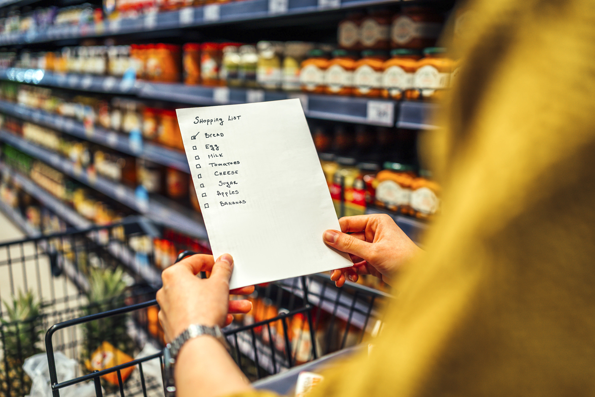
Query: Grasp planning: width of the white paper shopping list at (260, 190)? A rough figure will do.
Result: around 16 centimetres
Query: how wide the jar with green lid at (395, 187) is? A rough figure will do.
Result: around 8 centimetres
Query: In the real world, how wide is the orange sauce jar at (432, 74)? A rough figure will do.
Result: around 7 centimetres
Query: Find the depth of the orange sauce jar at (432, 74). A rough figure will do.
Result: around 123 centimetres
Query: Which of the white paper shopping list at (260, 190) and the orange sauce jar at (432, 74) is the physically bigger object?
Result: the white paper shopping list
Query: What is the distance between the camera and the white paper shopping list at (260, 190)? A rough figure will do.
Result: around 77 centimetres
